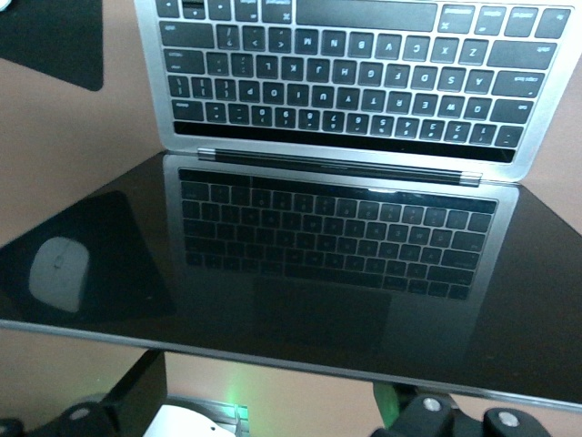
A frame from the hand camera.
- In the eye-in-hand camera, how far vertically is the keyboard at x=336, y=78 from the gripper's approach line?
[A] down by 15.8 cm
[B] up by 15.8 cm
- [B] up by 15.8 cm
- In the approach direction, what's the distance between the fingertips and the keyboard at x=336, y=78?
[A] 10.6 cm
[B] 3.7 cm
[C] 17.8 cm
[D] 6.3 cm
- [A] 10.6 cm
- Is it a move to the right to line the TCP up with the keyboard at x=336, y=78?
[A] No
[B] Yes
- [B] Yes
